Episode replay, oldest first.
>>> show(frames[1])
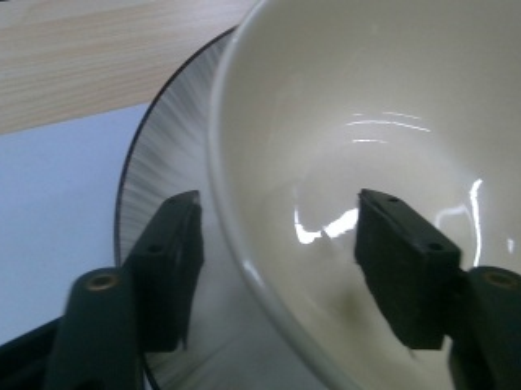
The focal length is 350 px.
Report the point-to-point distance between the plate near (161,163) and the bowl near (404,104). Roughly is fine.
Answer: 101 millimetres.
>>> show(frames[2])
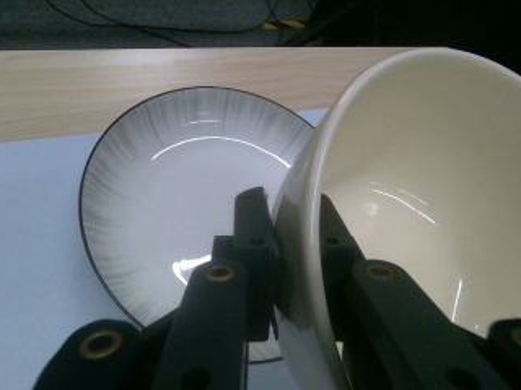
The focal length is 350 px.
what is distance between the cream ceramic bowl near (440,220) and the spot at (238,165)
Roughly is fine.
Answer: 144 millimetres.
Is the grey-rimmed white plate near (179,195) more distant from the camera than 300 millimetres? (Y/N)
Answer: N.
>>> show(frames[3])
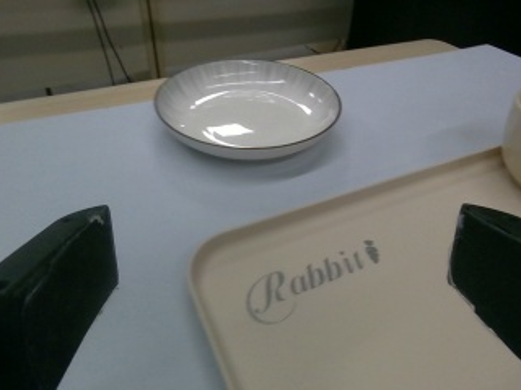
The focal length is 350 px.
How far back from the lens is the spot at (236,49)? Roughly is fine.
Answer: 1549 millimetres.
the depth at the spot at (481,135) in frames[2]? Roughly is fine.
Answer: 116 millimetres.
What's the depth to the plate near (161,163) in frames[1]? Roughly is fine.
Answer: 117 millimetres.
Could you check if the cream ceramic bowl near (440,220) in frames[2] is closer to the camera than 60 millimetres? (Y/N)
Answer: N.
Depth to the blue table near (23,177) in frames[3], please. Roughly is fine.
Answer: 290 millimetres.
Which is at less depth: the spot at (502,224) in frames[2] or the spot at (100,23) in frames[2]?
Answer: The spot at (502,224) in frames[2].
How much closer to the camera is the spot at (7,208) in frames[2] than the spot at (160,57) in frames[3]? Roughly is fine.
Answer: 1247 millimetres.
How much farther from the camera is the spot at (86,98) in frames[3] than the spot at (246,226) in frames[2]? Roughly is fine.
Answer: 353 millimetres.
